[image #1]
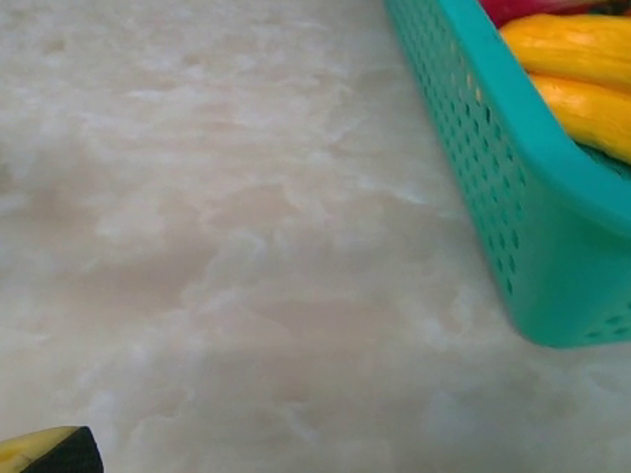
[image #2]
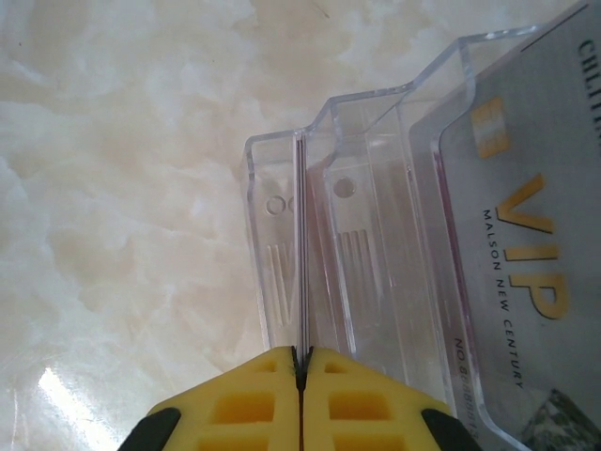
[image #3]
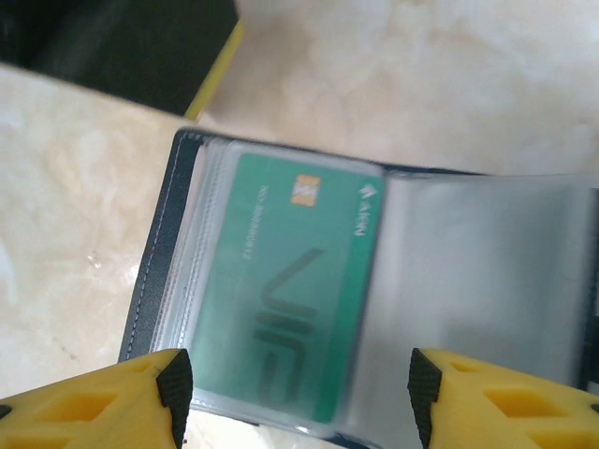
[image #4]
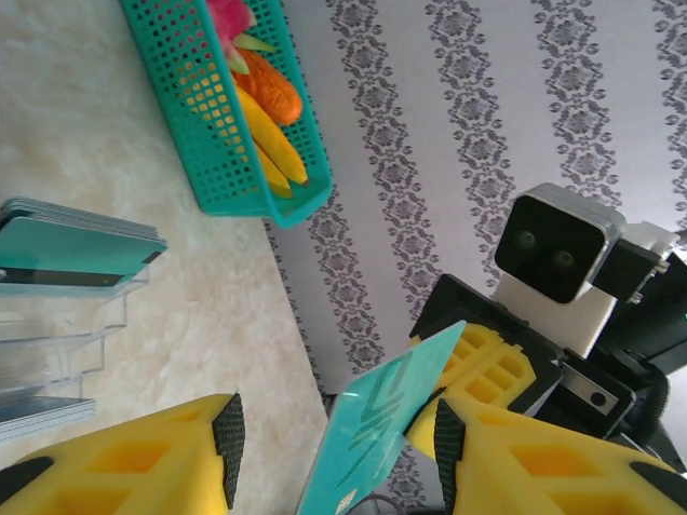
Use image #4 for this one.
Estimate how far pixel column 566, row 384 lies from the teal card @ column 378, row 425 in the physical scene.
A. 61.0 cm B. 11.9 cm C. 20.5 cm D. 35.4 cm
B
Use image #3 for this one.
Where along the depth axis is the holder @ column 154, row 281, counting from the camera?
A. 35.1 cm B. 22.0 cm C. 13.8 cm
C
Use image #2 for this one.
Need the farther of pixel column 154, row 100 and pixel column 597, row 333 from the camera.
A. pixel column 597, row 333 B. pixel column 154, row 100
B
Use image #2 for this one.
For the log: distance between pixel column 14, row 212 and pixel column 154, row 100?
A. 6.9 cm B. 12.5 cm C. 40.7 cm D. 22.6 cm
A
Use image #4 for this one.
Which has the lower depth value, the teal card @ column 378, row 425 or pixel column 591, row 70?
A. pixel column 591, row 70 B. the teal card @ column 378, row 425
B
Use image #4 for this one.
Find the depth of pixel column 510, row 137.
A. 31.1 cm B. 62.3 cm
B
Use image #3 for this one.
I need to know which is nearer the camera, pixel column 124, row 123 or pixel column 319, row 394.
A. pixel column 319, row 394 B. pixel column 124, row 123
A
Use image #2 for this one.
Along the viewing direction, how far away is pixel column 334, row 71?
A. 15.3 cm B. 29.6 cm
A
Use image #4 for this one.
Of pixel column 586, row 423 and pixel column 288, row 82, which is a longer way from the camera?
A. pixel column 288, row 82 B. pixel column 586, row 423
A
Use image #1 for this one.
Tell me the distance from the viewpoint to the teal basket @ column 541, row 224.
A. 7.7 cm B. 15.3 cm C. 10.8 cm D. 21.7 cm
B
